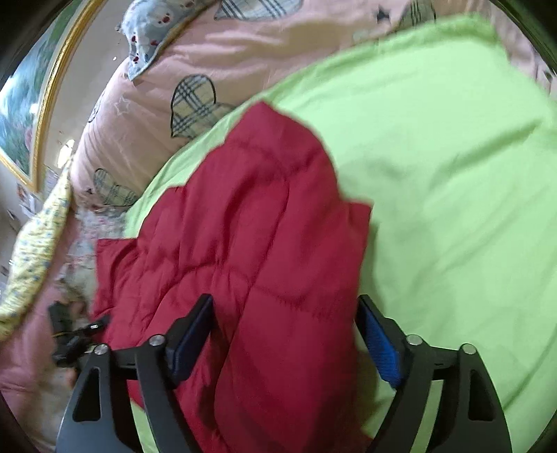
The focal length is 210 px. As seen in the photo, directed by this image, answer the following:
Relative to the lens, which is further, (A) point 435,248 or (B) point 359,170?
(B) point 359,170

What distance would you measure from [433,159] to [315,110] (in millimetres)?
217

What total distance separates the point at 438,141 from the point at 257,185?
18.5 centimetres

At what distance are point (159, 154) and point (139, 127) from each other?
107 millimetres

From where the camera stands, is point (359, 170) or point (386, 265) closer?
point (386, 265)

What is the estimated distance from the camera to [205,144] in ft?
1.493

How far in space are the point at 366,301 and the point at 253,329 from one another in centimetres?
5.7

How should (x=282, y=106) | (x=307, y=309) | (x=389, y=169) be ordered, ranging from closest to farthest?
(x=307, y=309) → (x=389, y=169) → (x=282, y=106)

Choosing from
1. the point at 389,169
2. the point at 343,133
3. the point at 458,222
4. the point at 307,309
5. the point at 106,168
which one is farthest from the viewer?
the point at 106,168

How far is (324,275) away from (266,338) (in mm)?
40

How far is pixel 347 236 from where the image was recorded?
0.109 meters

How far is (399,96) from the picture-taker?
0.702 ft

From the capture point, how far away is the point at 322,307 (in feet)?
0.300

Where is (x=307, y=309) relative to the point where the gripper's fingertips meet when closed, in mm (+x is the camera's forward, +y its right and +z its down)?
(-37, 10, -4)

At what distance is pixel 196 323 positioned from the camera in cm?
8.4

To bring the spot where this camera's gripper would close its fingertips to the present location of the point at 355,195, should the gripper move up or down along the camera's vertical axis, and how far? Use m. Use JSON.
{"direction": "up", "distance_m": 0.077}

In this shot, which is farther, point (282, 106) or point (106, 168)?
point (106, 168)

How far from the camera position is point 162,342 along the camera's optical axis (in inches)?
2.57

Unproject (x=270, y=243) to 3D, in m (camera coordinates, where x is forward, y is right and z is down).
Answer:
(0.111, -0.006, 0.003)

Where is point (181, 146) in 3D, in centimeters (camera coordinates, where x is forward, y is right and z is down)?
(49.0, -26.7, -24.1)

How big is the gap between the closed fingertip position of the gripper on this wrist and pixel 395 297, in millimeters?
79

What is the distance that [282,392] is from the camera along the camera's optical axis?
76mm

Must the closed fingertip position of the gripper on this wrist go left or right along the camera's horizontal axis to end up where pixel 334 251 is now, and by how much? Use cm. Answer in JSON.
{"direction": "right", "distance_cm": 2.5}

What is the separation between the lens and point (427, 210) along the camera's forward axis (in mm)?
144

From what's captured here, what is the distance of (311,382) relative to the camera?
0.250 feet

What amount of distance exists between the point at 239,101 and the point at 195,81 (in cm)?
11.5

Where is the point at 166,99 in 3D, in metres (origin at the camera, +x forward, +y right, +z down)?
(0.372, -0.270, -0.322)
